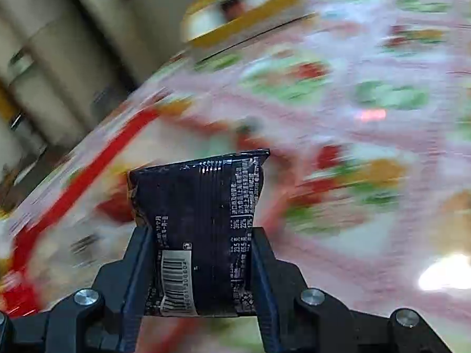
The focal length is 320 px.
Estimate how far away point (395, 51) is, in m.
0.325
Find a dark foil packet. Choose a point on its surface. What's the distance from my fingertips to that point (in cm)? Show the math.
Where the fingertips would meet: pixel (201, 241), depth ≈ 12.9 cm
Dark foil packet: pixel (197, 217), depth ≈ 11.6 cm
Forward = object depth - fingertip depth = 11.6 - 12.9 = -1.3 cm
Right of the fingertips ≈ -0.1 cm
Down from the fingertips ≈ -1.3 cm
Straight-line distance = √(forward² + right² + down²) = √((-1.3)² + (-0.1)² + (-1.3)²) = 1.8 cm
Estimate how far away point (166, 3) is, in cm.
187.8
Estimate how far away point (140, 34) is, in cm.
198.0
